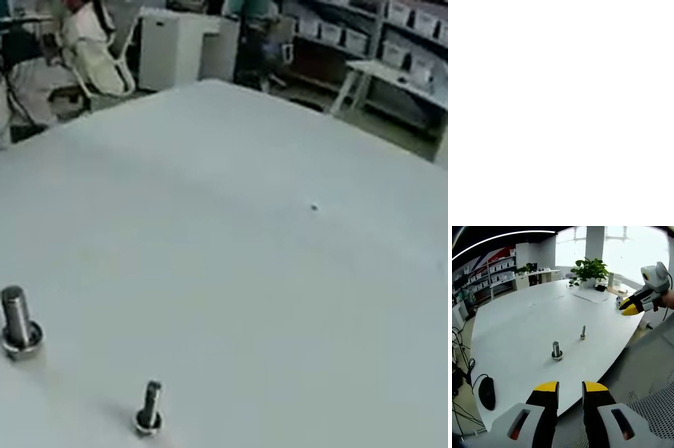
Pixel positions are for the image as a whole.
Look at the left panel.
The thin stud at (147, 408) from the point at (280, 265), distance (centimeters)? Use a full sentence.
The vector from the thin stud at (147, 408) to the point at (280, 265) has a length of 26.9 cm.

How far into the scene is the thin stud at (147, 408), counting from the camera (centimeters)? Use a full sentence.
Looking through the camera, the thin stud at (147, 408) is about 25.1 cm away.

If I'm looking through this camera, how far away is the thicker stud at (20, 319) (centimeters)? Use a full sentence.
Looking through the camera, the thicker stud at (20, 319) is about 27.9 cm away.

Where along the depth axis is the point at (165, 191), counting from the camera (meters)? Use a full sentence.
The range from the camera to the point at (165, 191) is 0.574 m.

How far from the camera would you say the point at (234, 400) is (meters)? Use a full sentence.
The distance between the lens and the point at (234, 400) is 0.313 m.

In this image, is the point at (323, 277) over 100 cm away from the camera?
No.

